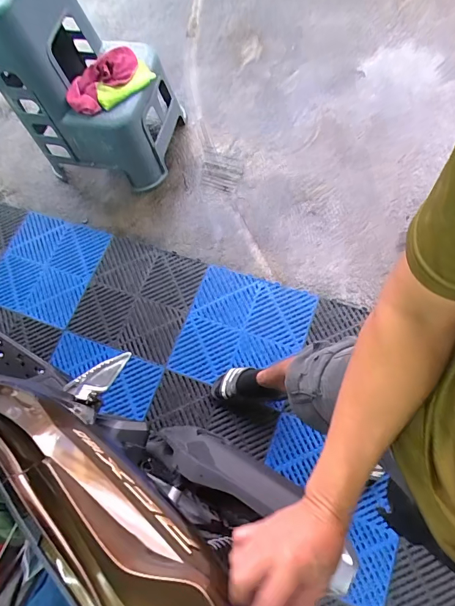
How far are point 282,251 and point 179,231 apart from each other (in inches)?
15.17

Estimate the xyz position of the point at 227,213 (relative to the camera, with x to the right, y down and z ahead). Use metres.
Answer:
(-0.001, -0.336, 1.483)

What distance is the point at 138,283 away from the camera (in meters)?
1.403

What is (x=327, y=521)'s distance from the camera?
1.298 feet

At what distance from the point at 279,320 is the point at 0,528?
0.941 m

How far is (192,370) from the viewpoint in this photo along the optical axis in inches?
51.41

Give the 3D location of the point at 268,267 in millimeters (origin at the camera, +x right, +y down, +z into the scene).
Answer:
(148, -128, 1421)

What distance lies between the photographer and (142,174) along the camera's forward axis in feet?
4.832

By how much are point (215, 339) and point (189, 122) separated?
85.4 cm

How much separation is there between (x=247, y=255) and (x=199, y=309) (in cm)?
27.1

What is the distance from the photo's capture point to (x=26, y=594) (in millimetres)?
524

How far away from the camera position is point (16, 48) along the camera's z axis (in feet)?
3.369

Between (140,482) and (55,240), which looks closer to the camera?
(140,482)

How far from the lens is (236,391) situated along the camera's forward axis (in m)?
1.182

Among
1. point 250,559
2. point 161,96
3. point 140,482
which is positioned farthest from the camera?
point 161,96

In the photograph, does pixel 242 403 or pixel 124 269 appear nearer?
pixel 242 403

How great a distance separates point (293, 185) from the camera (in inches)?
58.98

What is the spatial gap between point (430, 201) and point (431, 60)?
1.748 meters

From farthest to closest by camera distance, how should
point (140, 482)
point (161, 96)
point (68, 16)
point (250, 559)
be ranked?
point (161, 96)
point (68, 16)
point (140, 482)
point (250, 559)

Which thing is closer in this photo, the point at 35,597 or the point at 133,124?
the point at 35,597

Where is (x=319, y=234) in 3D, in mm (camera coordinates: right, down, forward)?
(337, -252, 1449)

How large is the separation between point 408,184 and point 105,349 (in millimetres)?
1229

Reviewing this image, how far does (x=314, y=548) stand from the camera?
375 millimetres
